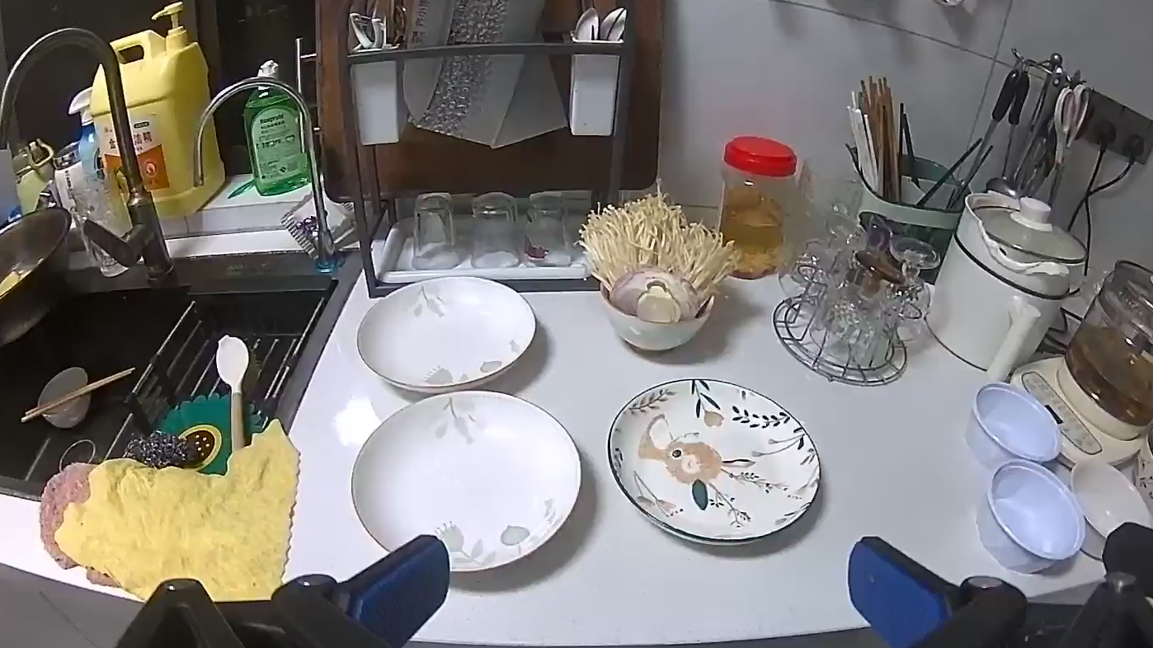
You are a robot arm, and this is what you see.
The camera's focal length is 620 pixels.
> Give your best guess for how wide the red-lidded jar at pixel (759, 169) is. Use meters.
0.088 meters
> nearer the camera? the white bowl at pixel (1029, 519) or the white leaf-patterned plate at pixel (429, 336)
The white bowl
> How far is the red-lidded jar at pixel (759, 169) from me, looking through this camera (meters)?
0.702 meters
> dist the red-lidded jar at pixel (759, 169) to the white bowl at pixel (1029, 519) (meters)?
0.502 meters
